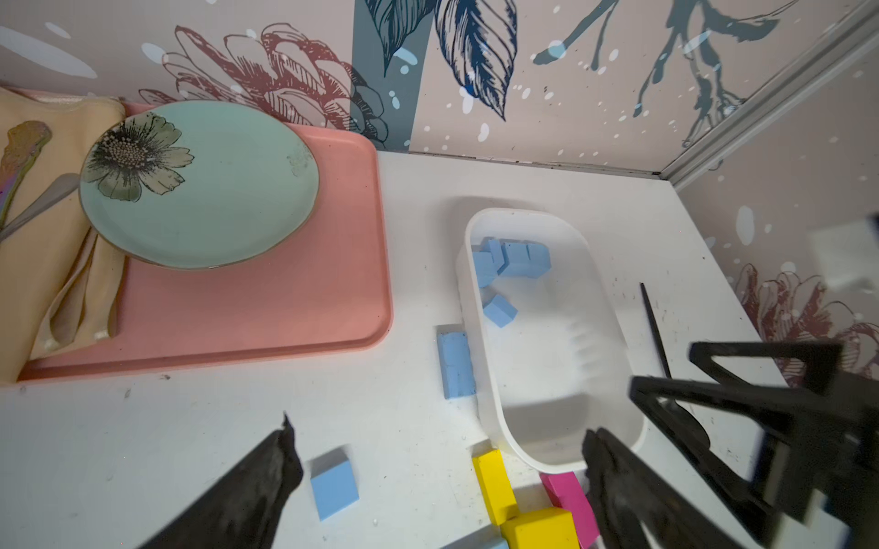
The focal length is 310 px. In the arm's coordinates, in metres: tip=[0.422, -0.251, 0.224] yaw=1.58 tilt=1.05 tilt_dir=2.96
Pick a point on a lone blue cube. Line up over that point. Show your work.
Lone blue cube: pixel (335, 483)
Going straight down, the gripper lands at: (360, 459)
Offset right in the picture: about -0.019 m
Offset up in the picture: about -0.016 m
Picture right, in the arm's axes = (cos(yaw), sin(yaw)) = (cos(1.58), sin(1.58)) = (-0.009, 1.000)
Picture up, in the arm's axes = (-sin(yaw), cos(yaw)) = (-1.000, -0.009)
Move = offset right * picture right + offset up * picture up = -0.019 * (-0.009, 1.000) + (-0.016) * (-1.000, -0.009) = (0.016, -0.019) m
New position = tip + move = (0.422, -0.251) + (0.016, -0.019) = (0.438, -0.270) m
Length of the move = sqrt(0.016^2 + (-0.019)^2) = 0.025 m
Lined up before the move (within 0.02 m)? 0.025 >= 0.02, so no
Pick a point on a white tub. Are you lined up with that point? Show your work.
White tub: pixel (548, 371)
Going straight down, the gripper lands at: (360, 459)
Offset right in the picture: about 0.201 m
Offset up in the picture: about 0.083 m
Picture right, in the arm's axes = (cos(yaw), sin(yaw)) = (cos(1.58), sin(1.58)) = (-0.009, 1.000)
Picture up, in the arm's axes = (-sin(yaw), cos(yaw)) = (-1.000, -0.009)
Move = offset right * picture right + offset up * picture up = 0.201 * (-0.009, 1.000) + 0.083 * (-1.000, -0.009) = (-0.085, 0.200) m
New position = tip + move = (0.422, -0.251) + (-0.085, 0.200) = (0.337, -0.051) m
Length of the move = sqrt((-0.085)^2 + 0.200^2) = 0.217 m
Lined up (within 0.02 m)? 0.217 >= 0.02, so no
